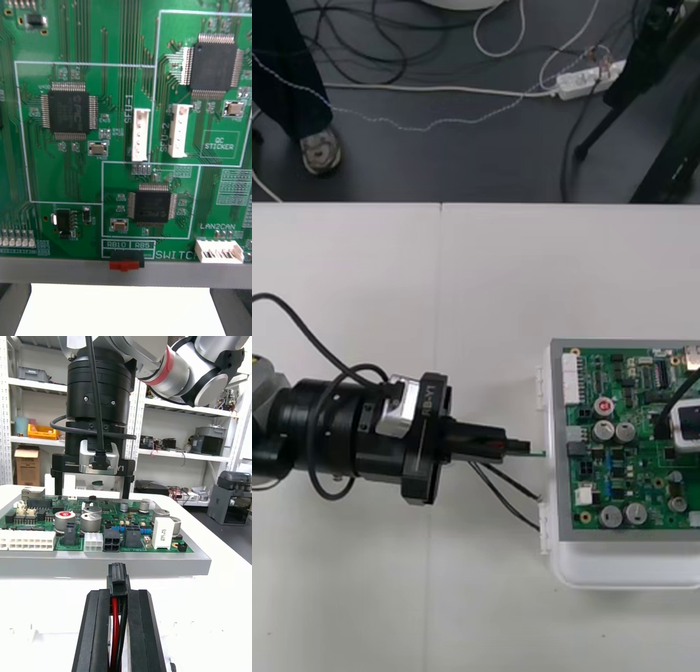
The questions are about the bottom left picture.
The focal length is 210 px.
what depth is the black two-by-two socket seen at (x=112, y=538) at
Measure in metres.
Roughly 0.159 metres
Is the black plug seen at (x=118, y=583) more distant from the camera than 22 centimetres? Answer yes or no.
No
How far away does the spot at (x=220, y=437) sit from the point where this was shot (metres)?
Roughly 2.562 metres
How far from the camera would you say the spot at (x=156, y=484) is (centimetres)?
Roughly 273.9 centimetres
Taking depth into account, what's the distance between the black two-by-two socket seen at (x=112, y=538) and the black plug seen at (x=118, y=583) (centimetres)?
Roughly 5.3 centimetres
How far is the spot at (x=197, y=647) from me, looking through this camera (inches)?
Roughly 9.2 inches
